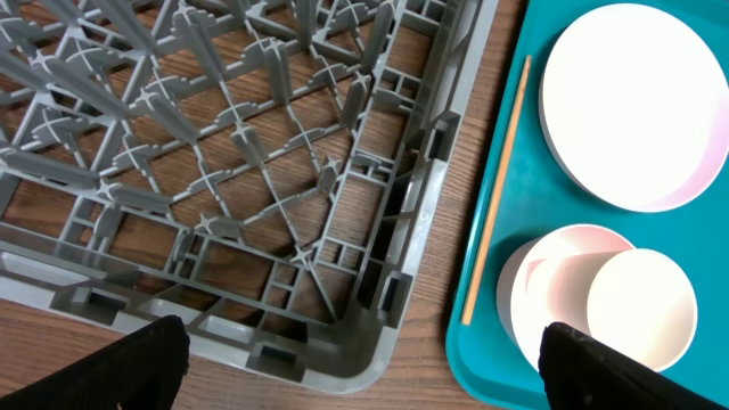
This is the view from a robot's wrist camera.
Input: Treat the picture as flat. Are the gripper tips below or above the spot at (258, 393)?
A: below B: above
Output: B
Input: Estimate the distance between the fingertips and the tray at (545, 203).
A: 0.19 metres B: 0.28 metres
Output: B
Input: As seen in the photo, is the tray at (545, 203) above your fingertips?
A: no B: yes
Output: B
